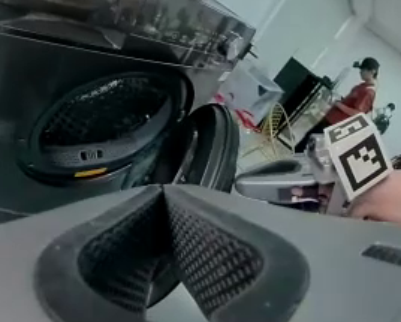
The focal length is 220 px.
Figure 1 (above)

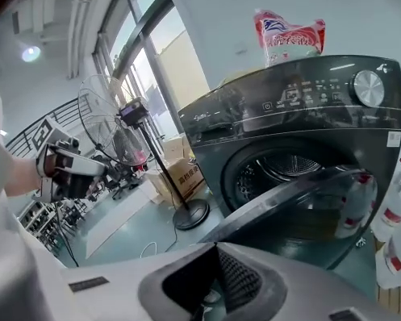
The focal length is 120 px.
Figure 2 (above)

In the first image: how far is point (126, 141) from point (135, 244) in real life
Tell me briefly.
That's roughly 64.2 centimeters.
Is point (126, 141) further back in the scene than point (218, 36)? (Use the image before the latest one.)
Yes
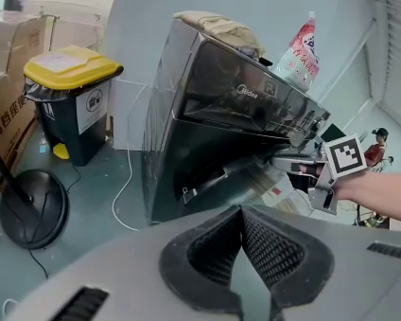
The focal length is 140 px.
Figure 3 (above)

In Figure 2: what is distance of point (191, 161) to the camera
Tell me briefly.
111.0 centimeters from the camera.
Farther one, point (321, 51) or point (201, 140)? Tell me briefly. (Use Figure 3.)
The more distant is point (321, 51).
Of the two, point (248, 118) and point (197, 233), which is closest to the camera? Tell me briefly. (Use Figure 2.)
The closer one is point (248, 118).
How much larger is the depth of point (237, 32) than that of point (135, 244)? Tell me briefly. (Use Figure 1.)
Approximately 36.8 centimeters.
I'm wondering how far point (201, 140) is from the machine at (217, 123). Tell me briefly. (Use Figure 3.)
Approximately 5.1 centimeters.
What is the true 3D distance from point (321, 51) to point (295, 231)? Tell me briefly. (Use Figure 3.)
The distance is about 176.4 centimeters.
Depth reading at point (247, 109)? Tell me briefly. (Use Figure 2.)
About 25.2 centimeters.
